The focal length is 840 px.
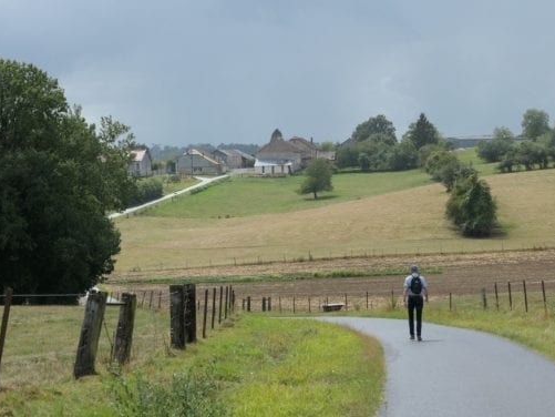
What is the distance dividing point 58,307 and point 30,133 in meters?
13.9

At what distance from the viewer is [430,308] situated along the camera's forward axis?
4271 centimetres

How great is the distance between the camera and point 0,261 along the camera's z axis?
4737cm

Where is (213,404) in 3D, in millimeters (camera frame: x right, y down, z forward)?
(-808, 2459, 10565)

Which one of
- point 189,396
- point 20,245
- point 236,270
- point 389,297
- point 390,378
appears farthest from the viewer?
point 236,270

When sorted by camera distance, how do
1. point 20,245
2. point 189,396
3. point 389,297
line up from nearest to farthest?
point 189,396
point 20,245
point 389,297

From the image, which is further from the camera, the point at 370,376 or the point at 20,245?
the point at 20,245

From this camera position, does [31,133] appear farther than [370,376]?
Yes

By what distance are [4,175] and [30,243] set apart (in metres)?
4.05

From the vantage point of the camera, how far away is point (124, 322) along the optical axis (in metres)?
15.5

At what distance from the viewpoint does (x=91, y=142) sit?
54172mm

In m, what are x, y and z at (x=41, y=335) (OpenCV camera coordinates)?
(-6.76, 3.63, 24.03)

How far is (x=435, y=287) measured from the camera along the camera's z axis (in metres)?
59.3

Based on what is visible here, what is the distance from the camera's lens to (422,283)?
77.4ft

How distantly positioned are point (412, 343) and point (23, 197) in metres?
31.2

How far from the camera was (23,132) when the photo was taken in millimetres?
48623

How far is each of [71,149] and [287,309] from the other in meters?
16.9

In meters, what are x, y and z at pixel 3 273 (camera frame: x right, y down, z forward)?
(-15.57, 3.69, 47.71)

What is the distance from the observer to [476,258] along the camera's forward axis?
77.9 meters

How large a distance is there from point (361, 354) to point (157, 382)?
6519 mm

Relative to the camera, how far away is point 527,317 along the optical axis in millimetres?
28838

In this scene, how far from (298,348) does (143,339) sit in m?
4.35

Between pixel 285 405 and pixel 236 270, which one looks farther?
pixel 236 270
